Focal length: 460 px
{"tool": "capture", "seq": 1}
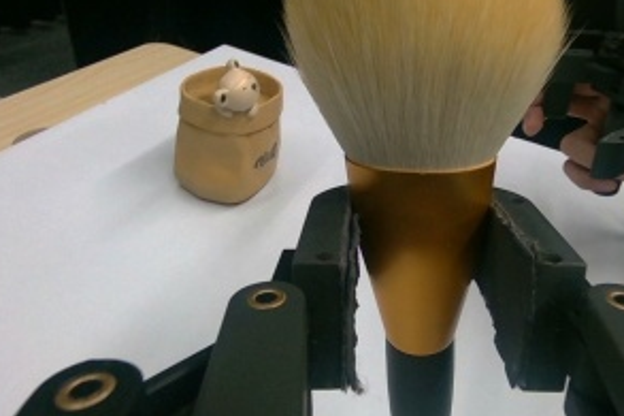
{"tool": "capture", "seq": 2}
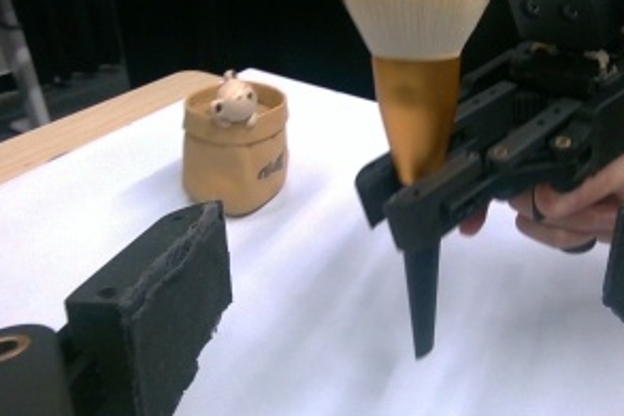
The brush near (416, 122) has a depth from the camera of 159 millimetres.
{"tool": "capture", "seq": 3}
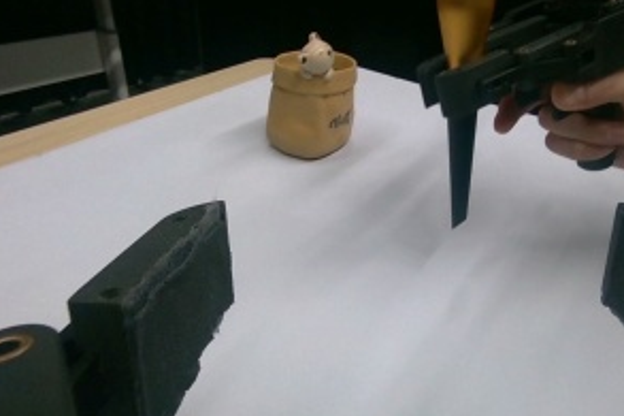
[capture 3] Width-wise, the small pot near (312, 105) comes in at 70 millimetres.
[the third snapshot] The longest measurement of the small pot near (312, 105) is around 103 millimetres.
